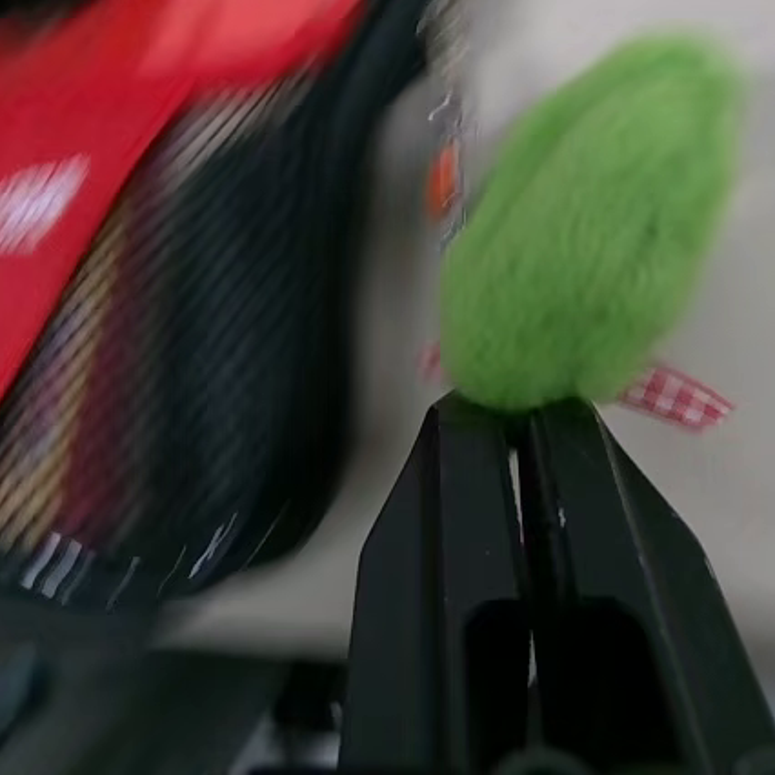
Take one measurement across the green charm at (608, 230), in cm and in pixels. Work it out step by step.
Actual size ≈ 2.7 cm
Opposite edges: (491, 168), (695, 276)
Apparent size = sqrt((695 - 491)^2 + (276 - 168)^2) = 231 px
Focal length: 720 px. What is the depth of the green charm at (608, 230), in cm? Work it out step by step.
Depth = focal length * actual size / apparent size = 720 * 2.7 / 231 = 8.4 cm
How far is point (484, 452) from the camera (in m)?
0.074
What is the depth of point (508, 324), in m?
0.079
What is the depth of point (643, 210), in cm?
7.8
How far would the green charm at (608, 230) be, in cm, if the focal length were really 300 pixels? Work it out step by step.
Depth = focal length * actual size / apparent size = 300 * 2.7 / 231 = 3.5 cm
